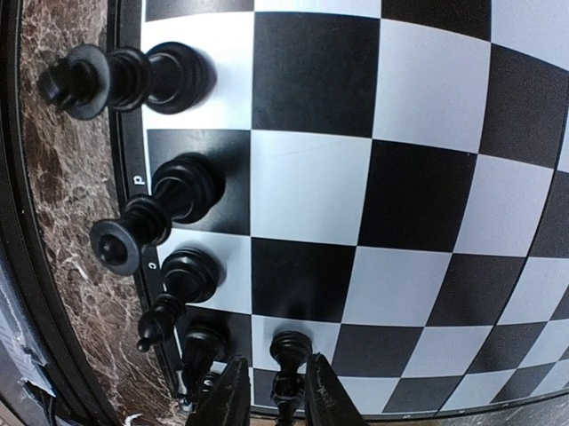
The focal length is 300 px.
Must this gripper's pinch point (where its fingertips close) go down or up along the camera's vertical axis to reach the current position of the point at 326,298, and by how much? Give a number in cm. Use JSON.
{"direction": "up", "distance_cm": 2.4}

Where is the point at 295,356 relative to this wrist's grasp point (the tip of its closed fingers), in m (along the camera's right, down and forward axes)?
(0.006, -0.002, 0.005)

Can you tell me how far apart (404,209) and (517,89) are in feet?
0.163

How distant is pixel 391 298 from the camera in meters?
0.093

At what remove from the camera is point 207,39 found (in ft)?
0.226

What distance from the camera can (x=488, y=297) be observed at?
8.9 cm

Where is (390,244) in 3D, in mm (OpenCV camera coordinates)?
(34, 9, 85)

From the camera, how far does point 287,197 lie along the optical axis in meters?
0.084

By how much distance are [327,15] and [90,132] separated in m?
0.095

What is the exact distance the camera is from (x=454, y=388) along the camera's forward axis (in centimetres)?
11.0

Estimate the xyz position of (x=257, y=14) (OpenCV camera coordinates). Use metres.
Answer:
(-0.005, -0.050, 0.065)

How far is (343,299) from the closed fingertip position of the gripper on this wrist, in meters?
0.032

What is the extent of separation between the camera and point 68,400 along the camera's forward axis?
21.2 cm

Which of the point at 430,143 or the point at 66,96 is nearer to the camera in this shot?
the point at 66,96

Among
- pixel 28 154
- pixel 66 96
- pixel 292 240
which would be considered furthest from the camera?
pixel 28 154

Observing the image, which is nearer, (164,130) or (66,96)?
(66,96)

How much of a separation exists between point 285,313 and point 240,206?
0.041m

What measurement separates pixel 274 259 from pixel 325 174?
0.031 meters

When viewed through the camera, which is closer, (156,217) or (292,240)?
(156,217)

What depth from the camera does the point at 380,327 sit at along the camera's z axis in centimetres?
9.9

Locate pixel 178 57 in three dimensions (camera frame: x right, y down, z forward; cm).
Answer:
(-2.4, -3.8, 6.4)

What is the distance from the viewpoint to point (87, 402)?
0.202m

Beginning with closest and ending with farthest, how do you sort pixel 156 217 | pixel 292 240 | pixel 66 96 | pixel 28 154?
1. pixel 66 96
2. pixel 156 217
3. pixel 292 240
4. pixel 28 154

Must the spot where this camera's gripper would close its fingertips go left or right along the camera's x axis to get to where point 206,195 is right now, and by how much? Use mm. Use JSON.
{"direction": "left", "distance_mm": 19}

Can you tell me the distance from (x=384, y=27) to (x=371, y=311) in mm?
87

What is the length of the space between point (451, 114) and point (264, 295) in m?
0.079

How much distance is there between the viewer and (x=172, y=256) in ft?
0.298
